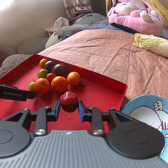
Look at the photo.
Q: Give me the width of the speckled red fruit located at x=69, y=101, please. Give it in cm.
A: approximately 2.5 centimetres
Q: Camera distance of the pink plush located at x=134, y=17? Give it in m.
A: approximately 0.354 metres
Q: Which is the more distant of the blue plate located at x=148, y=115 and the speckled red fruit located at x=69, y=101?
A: the blue plate
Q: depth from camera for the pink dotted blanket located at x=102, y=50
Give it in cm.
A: approximately 34.2 centimetres
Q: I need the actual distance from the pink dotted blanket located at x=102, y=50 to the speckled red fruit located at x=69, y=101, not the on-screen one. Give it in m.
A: approximately 0.283 metres
